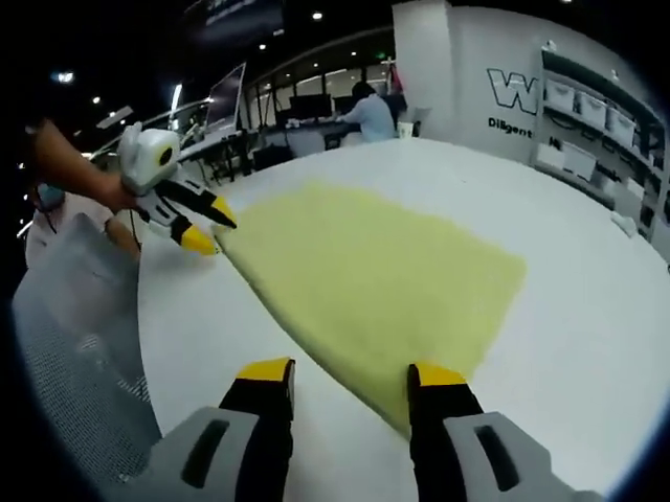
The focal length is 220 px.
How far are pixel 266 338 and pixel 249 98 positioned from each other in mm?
7134

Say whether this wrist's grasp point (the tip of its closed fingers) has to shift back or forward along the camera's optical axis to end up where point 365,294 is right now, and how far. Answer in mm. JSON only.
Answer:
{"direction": "forward", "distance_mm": 48}

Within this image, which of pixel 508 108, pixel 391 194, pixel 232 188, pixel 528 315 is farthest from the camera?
pixel 508 108

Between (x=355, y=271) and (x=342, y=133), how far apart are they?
7.428ft

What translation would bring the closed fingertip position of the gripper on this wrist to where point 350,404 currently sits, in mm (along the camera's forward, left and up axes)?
(-14, 10, -30)

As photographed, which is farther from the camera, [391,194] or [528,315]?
[391,194]

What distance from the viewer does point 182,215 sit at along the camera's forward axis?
212 mm

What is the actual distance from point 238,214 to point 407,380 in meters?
0.34

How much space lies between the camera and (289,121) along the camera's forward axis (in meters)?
2.20

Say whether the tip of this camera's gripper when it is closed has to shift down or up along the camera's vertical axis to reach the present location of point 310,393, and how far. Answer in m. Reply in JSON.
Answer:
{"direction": "down", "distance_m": 0.027}

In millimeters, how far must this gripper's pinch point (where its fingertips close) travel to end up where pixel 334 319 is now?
39

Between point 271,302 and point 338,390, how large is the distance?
0.09 meters

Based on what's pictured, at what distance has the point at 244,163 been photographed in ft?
2.47

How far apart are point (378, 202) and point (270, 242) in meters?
0.17

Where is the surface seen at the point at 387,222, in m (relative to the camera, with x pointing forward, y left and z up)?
(0.269, -0.050, 0.049)

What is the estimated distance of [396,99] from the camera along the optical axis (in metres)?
1.97

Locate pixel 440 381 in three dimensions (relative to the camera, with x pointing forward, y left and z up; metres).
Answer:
(0.083, -0.041, -0.053)

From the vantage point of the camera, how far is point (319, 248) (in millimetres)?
234

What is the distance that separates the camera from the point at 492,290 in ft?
0.57

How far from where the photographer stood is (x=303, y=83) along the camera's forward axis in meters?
3.59

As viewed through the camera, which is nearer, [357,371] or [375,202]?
[357,371]

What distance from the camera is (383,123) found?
1815 millimetres

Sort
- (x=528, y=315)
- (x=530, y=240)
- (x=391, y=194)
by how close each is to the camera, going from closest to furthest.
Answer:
(x=528, y=315) < (x=530, y=240) < (x=391, y=194)

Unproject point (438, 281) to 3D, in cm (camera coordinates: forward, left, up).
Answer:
(18.1, -7.8, -1.8)

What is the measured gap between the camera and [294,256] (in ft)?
0.74

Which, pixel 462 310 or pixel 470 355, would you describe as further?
pixel 462 310

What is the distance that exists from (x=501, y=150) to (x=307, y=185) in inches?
97.18
